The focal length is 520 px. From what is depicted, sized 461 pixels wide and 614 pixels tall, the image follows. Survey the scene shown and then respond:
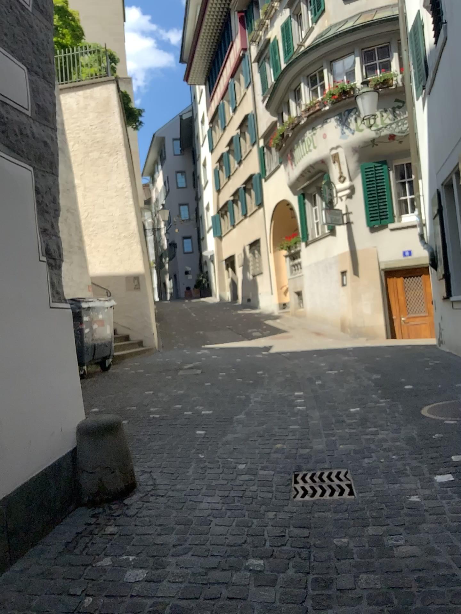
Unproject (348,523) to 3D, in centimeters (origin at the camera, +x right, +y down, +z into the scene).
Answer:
(60, 112, 266)

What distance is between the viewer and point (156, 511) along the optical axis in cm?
295

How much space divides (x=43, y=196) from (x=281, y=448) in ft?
8.05

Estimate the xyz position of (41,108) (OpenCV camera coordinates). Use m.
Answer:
(-1.17, -1.21, 3.18)

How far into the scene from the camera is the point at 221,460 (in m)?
3.75

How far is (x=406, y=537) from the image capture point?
2.45 metres

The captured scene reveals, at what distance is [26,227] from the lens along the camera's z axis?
114 inches

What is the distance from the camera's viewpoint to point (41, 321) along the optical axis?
298 centimetres

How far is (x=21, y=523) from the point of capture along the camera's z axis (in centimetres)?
259

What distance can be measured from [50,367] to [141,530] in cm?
106

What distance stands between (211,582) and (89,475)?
1.21 meters

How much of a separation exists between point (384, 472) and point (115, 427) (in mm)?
1746

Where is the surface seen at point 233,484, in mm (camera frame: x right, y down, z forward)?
(9, 1138, 3285)

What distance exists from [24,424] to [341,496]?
1.81 metres

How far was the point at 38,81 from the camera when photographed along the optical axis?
3.19 m

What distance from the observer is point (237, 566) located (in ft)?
7.63

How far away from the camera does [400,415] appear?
15.1 feet
